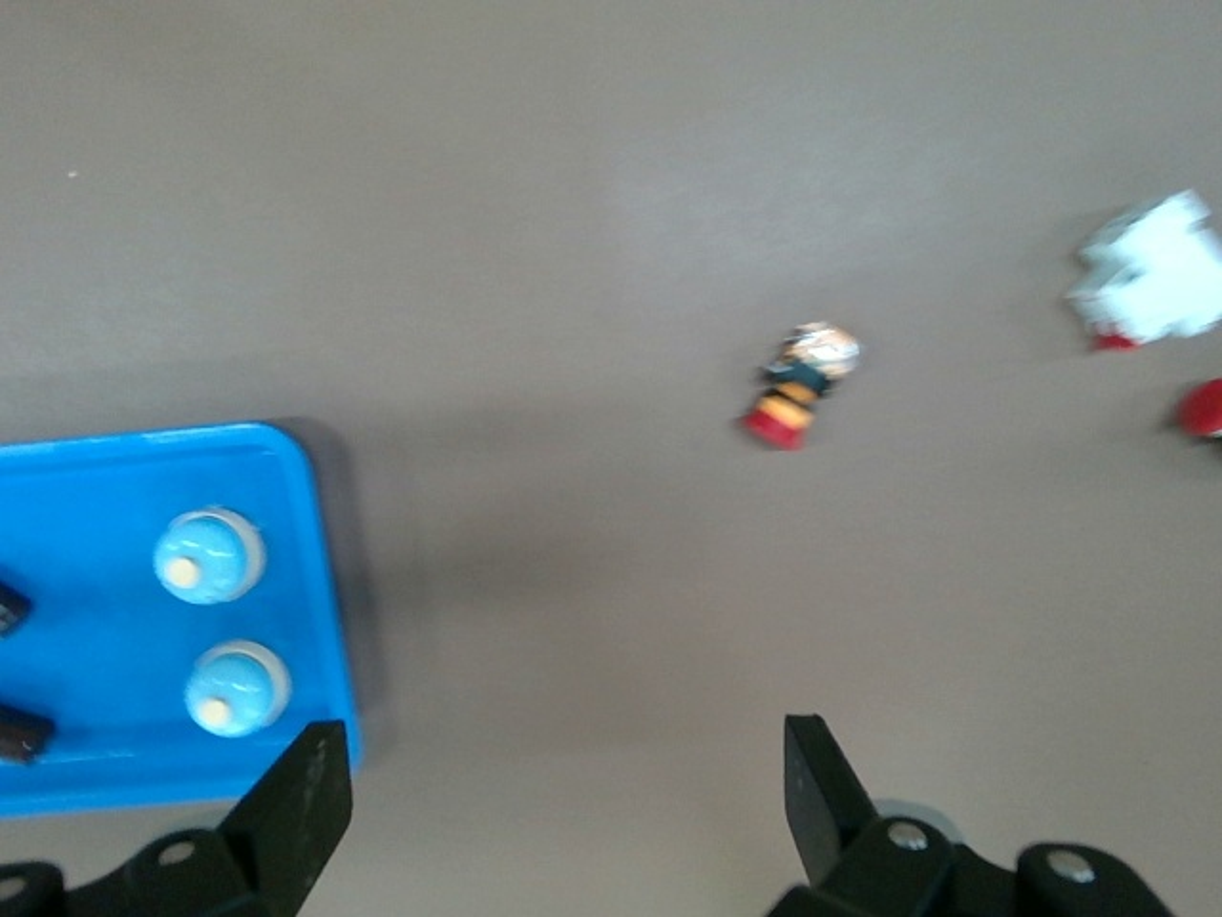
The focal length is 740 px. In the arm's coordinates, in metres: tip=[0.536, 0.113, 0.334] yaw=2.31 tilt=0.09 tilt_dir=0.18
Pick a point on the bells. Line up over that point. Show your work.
Bells: pixel (205, 554)
Where the gripper would land: (617, 456)
Error right in the picture ≈ -0.266 m
Error up in the picture ≈ -0.057 m
Picture right, in the arm's axes = (cos(yaw), sin(yaw)) = (cos(2.31), sin(2.31)) = (-0.674, 0.739)
Picture up, in the arm's axes = (-sin(yaw), cos(yaw)) = (-0.739, -0.674)
Move = error right · picture right + error up · picture up = -0.266 · (-0.674, 0.739) + (-0.057) · (-0.739, -0.674) = (0.221, -0.158) m
Target = tip + move = (0.536, 0.113) + (0.221, -0.158) = (0.757, -0.045) m
Distance to move = √(0.221² + (-0.158)²) = 0.272 m
Lined up before the move (within 0.02 m)? 0.272 ≥ 0.02, so no
